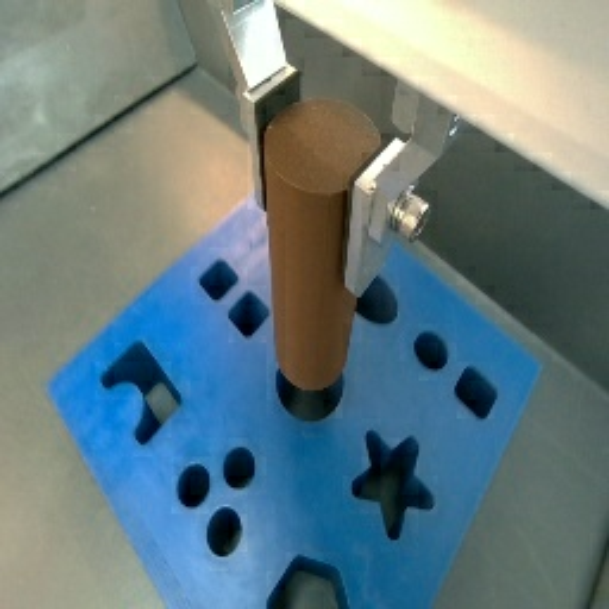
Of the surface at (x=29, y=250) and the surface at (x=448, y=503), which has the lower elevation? surface at (x=29, y=250)
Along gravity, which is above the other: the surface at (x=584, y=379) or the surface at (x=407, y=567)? surface at (x=407, y=567)
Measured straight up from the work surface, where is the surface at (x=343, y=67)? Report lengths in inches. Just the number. 3.3
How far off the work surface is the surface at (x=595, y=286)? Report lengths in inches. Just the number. 2.3
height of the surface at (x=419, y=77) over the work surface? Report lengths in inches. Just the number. 8.9
